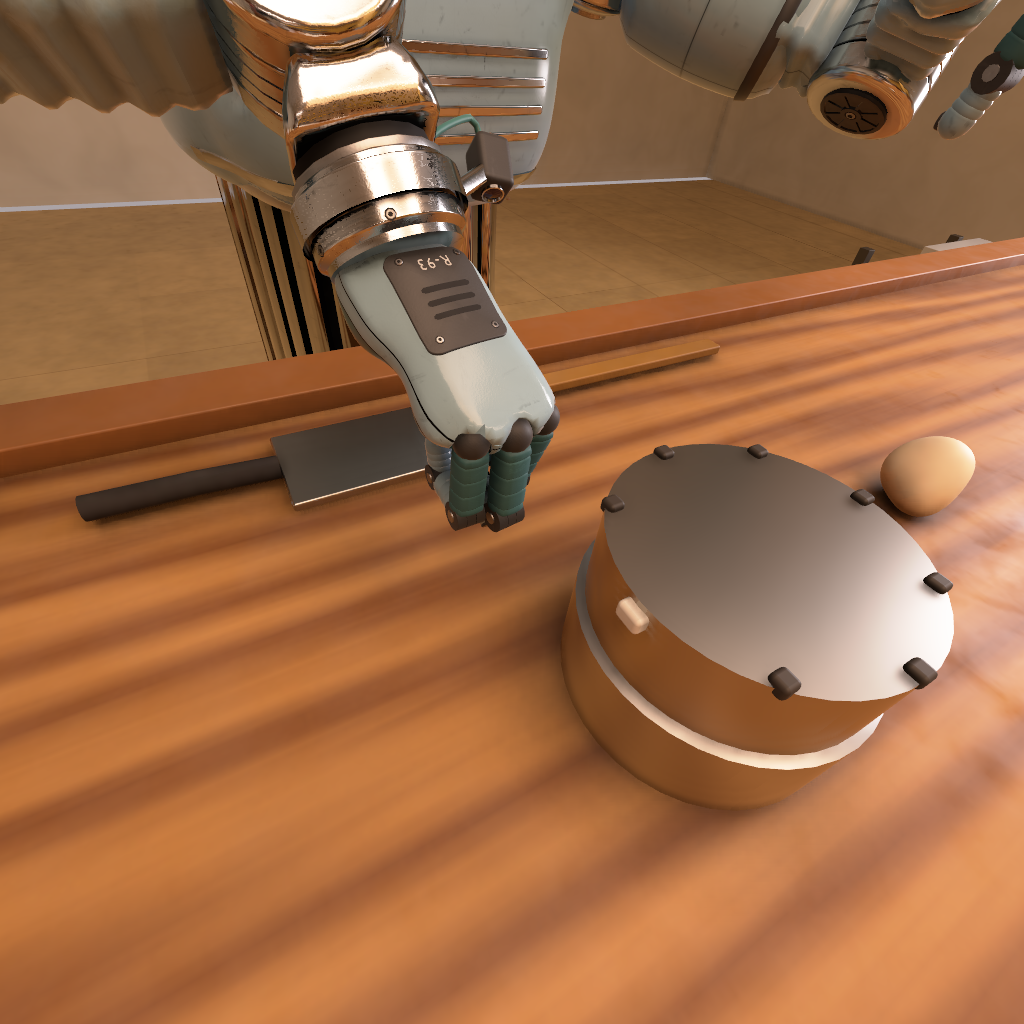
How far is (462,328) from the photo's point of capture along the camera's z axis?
0.595 ft

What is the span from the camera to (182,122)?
445mm

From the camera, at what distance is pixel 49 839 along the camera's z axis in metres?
0.195

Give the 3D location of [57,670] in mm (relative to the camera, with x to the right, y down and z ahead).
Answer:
(-218, 76, 243)

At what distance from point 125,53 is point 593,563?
235 mm

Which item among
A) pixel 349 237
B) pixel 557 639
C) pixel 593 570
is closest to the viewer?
pixel 349 237

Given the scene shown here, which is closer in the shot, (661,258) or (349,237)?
(349,237)

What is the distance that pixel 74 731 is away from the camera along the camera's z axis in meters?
0.224

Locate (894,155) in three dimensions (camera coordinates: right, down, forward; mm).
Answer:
(2895, -2698, 3828)

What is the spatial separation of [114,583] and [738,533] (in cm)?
32.3

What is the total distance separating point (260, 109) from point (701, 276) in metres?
3.349

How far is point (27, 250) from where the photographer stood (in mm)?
2553

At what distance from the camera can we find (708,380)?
19.62 inches

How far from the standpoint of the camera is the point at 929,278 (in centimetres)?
75.6

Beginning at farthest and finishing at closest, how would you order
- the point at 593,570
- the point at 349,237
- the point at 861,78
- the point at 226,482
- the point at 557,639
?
the point at 861,78 > the point at 226,482 > the point at 557,639 > the point at 593,570 > the point at 349,237

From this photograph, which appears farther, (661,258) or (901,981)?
(661,258)

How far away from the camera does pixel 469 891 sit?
0.636ft

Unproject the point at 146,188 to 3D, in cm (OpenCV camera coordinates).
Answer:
(-233.5, -206.6, 323.0)

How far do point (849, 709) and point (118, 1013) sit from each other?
0.255 meters

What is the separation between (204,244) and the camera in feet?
9.177

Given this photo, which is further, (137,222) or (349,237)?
(137,222)

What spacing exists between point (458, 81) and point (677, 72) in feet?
0.828

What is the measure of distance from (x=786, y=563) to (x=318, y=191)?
0.213 m
